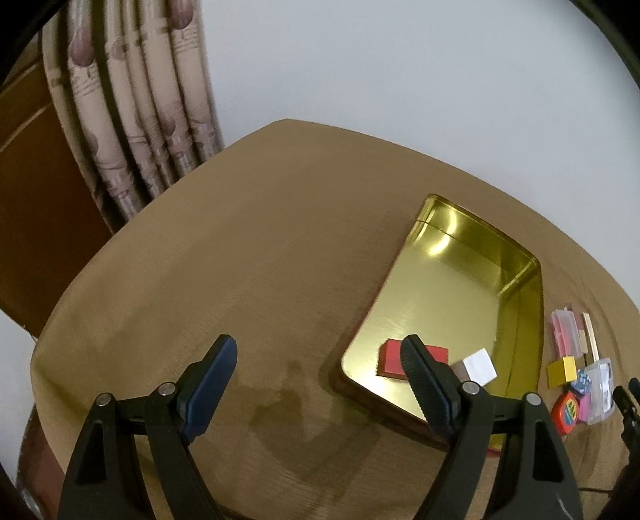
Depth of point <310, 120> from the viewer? 20.0 inches.
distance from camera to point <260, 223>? 11.4 inches.
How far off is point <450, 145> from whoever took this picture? 15.4 inches.
